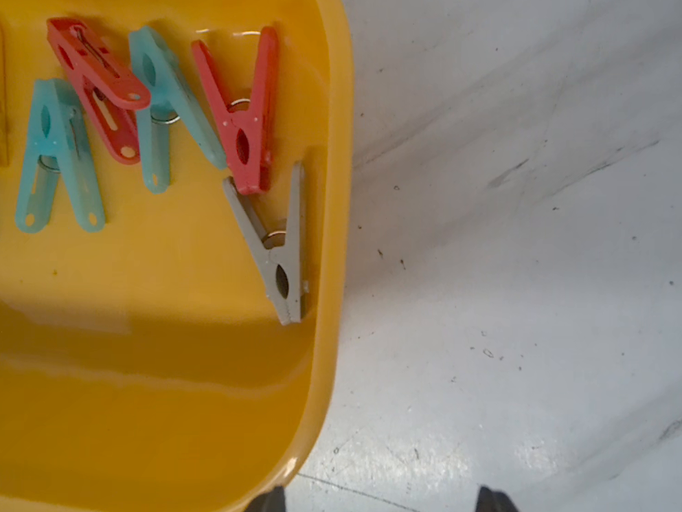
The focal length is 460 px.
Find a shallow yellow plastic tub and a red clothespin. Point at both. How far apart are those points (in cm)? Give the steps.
Shallow yellow plastic tub: pixel (84, 379), depth ≈ 19.2 cm
Red clothespin: pixel (97, 75), depth ≈ 16.9 cm
Difference in the image plane ≈ 11.1 cm
Depth difference = 19.2 − 16.9 = 2.3 cm
Distance = √(difference in the image plane² + depth difference²) = √(11.1² + 2.3²) = 11.3 cm
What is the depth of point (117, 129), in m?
0.180
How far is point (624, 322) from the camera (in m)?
0.171
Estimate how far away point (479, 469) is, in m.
0.181
